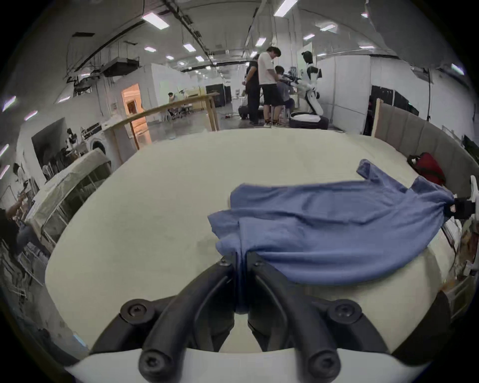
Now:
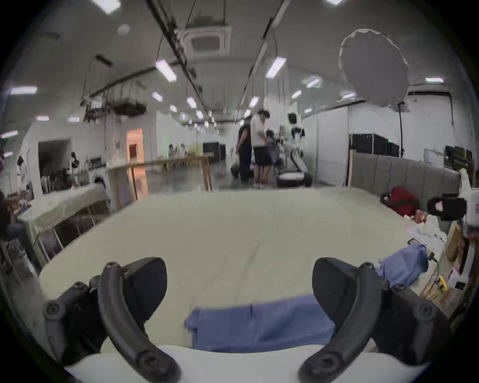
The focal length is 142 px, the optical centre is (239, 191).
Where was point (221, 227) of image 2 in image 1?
[235, 171]
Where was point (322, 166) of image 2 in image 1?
[339, 113]
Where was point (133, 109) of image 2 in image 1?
[124, 66]
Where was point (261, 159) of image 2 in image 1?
[272, 98]
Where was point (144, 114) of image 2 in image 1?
[137, 69]
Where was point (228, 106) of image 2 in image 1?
[231, 48]
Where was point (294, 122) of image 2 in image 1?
[310, 61]
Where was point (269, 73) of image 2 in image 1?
[277, 12]
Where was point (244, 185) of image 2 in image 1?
[254, 126]
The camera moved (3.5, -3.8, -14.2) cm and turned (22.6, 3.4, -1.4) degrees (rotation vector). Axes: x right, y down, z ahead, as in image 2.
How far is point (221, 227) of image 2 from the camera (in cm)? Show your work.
Same point in image 1: (235, 171)
Lens distortion: small
With the camera's turn undone = (235, 171) rotated by (-22.6, -3.4, 1.4) degrees = (226, 228)
Disparity in x = 226 - 221 = 5 px, too small to triangulate
Estimated depth ≈ 60.1 cm
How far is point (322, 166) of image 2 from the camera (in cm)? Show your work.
Same point in image 1: (339, 113)
Lens distortion: too large to triangulate
Estimated depth ≈ 306.5 cm
